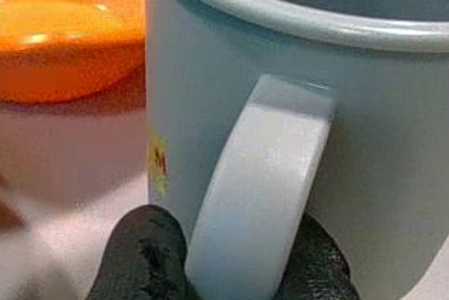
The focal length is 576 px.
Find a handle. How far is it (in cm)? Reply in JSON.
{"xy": [256, 196], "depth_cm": 6.7}
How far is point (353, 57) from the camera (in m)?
0.076
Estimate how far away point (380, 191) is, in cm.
9.5
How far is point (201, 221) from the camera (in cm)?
7.0
